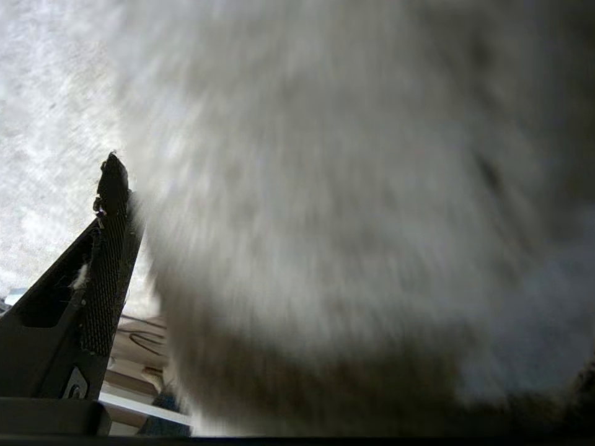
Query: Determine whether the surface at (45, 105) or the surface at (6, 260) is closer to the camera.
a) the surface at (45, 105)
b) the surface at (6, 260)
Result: a
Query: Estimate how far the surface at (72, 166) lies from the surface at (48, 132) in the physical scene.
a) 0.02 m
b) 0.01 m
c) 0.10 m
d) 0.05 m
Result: d
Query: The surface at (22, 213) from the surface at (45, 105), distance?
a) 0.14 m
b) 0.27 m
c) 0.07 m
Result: b
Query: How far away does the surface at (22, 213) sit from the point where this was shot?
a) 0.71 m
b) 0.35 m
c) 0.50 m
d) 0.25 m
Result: c
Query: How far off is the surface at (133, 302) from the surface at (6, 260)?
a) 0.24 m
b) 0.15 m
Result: a
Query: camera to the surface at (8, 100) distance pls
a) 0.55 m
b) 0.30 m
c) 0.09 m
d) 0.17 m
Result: b
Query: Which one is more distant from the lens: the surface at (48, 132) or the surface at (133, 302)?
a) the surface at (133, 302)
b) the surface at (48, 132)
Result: a
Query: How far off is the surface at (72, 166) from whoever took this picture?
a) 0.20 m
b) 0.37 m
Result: b
